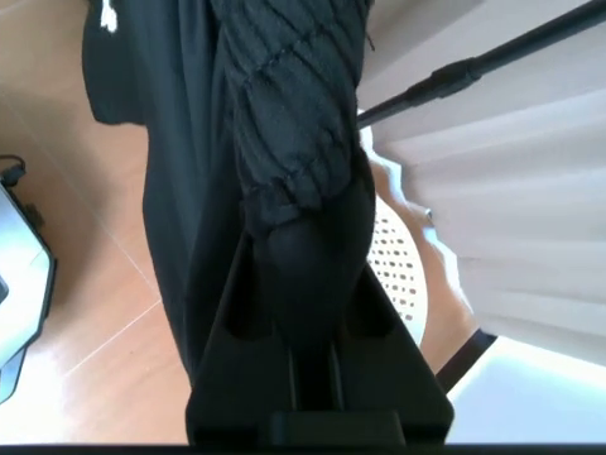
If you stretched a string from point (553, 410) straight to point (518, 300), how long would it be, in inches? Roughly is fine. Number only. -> 13
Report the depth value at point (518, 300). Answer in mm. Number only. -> 1369
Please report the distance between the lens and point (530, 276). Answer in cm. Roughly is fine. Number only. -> 125
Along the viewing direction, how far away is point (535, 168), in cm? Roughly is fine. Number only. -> 101
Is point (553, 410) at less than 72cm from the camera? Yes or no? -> no
